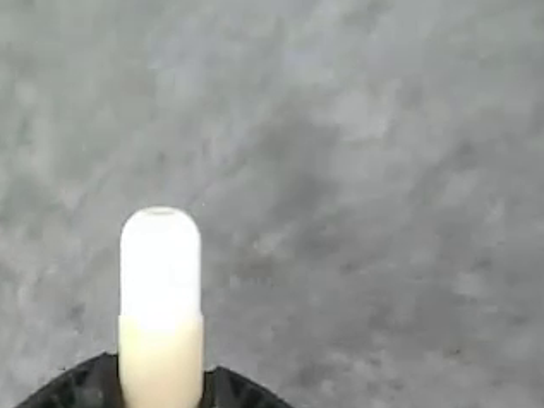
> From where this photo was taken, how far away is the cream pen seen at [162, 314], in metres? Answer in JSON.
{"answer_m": 0.113}
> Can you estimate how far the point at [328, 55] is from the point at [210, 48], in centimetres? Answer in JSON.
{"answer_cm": 2.5}
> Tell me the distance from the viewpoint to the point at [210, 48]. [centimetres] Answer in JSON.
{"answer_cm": 16.0}
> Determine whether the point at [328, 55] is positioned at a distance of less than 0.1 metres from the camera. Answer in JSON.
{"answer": false}
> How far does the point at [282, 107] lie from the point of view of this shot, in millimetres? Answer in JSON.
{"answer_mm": 165}
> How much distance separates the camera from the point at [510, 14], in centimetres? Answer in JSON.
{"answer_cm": 17.3}
